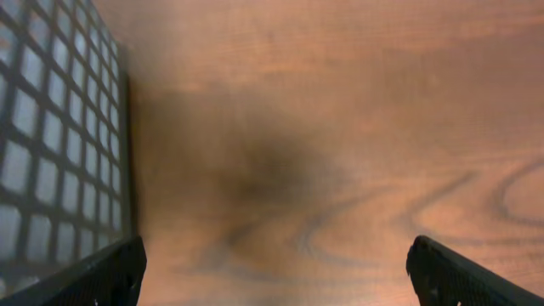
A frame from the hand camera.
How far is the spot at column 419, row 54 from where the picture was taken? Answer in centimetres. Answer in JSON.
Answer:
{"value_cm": 36.8}
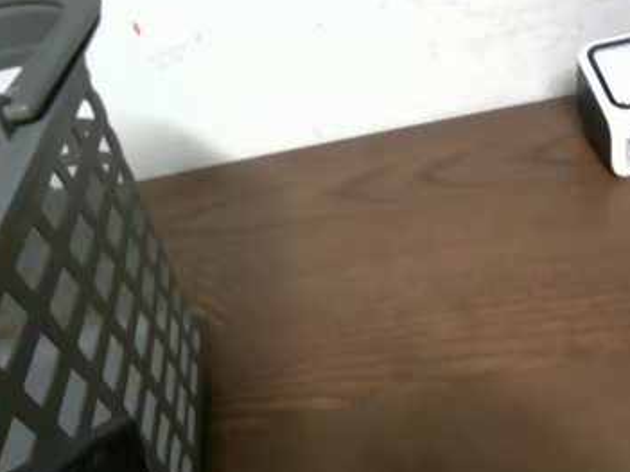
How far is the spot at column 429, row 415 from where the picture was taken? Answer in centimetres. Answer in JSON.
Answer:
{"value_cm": 39.9}
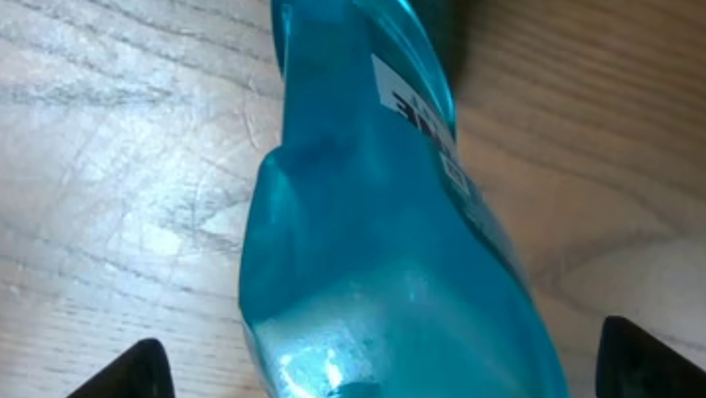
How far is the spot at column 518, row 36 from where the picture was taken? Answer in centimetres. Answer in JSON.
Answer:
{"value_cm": 19.5}
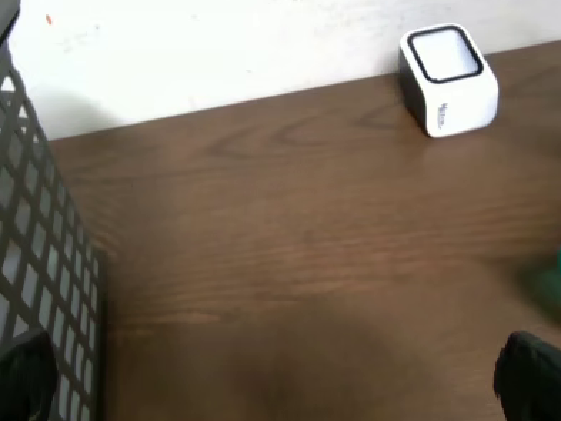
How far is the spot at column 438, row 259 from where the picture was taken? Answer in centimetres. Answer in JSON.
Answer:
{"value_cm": 44.3}
